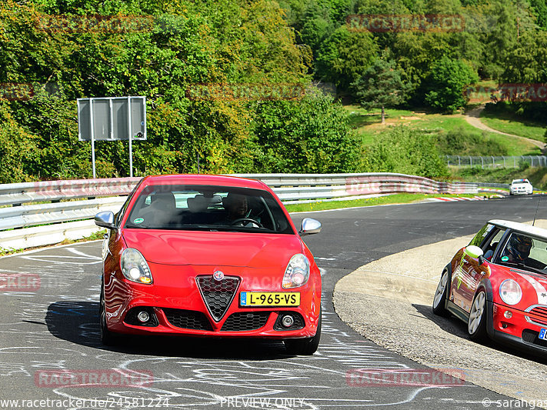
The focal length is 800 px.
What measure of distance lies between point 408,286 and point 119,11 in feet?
66.1

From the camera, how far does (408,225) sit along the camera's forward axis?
20769 mm

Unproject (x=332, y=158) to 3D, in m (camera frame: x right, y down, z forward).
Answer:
(3.34, -2.65, 45.49)

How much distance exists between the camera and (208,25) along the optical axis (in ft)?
109

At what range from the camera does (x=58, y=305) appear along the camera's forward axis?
845cm

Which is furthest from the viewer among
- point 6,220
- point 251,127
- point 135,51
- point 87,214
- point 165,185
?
point 251,127

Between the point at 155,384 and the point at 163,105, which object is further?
the point at 163,105

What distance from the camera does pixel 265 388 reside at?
520cm

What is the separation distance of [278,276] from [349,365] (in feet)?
2.86

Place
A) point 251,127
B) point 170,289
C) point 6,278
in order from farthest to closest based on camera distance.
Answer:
point 251,127 → point 6,278 → point 170,289

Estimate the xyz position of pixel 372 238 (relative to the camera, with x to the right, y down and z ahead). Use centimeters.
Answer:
(213, 73, 1728)

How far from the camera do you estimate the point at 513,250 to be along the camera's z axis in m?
8.90

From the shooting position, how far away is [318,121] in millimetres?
46009

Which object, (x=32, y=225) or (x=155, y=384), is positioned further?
(x=32, y=225)

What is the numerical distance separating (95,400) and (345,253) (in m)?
10.3

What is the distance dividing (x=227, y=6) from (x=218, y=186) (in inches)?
1944

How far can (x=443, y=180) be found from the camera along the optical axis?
67.8 m

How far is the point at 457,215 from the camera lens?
25.2 m

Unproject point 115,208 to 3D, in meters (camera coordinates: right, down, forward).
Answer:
(-3.26, 0.08, 16.50)

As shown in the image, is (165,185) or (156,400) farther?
(165,185)

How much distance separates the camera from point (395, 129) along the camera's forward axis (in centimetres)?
7078

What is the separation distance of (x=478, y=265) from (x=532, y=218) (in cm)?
1639

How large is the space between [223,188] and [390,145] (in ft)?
182
